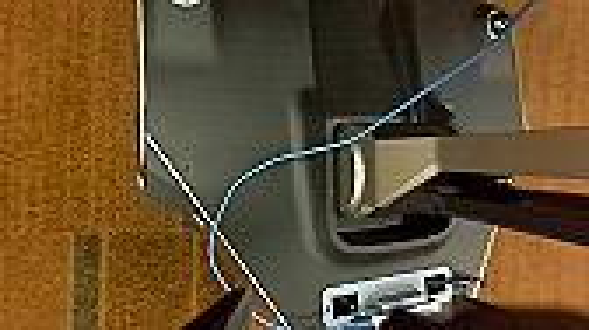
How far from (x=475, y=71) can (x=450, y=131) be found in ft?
0.681

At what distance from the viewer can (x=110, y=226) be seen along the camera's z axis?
0.635m

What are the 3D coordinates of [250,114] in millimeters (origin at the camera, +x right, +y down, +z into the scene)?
(-59, -68, 427)

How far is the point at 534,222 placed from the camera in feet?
0.684

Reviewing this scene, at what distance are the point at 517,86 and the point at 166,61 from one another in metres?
0.601

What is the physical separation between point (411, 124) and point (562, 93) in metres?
1.019

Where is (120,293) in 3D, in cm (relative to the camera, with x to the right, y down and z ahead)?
(-35.1, 25.9, 64.4)

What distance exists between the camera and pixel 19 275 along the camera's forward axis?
592mm

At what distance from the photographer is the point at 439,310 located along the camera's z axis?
0.472 m

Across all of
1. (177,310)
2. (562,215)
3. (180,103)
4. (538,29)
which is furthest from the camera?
(538,29)

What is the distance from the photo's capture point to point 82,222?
0.620 metres

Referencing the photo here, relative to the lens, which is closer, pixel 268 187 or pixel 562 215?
pixel 562 215

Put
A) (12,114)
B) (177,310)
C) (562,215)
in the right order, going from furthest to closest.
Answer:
(177,310), (12,114), (562,215)

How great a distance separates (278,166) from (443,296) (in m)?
0.318

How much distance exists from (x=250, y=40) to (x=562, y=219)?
15.21 inches

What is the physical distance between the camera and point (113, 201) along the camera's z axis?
2.086ft

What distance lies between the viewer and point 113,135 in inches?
24.92

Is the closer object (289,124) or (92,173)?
(289,124)

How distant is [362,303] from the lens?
0.432m

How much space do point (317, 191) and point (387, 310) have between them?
0.190 m

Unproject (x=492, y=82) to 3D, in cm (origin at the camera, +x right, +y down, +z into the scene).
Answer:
(35.3, -14.7, 56.6)

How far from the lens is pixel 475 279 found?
0.498 metres

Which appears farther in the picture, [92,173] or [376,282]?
[92,173]
